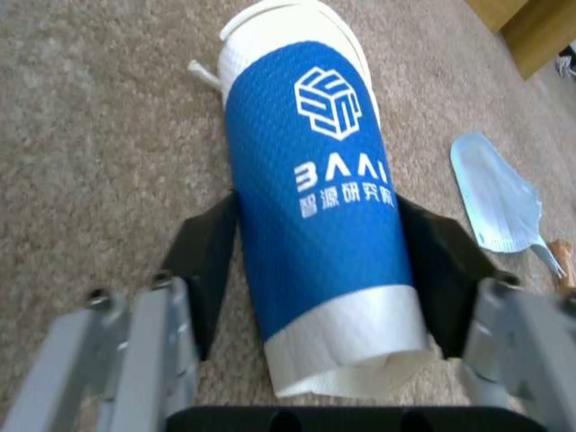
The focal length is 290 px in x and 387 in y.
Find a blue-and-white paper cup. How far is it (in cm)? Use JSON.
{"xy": [342, 329], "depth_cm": 9.4}
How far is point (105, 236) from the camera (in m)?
0.108
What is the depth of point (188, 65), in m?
0.156
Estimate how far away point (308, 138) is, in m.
0.112
